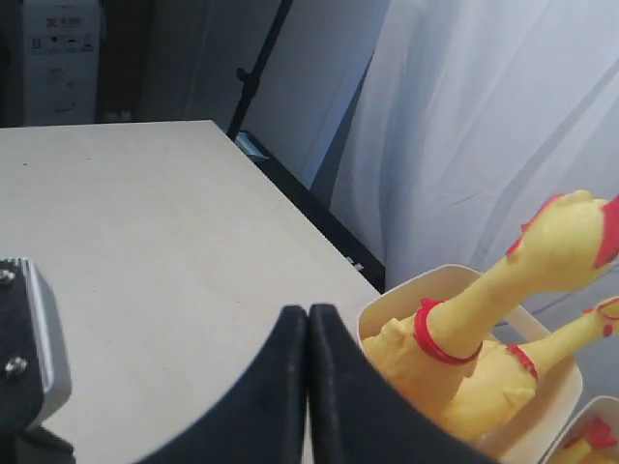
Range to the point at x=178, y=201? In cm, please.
~68 cm

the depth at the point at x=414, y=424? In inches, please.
~3 in

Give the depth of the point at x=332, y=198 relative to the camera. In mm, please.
~1100 mm

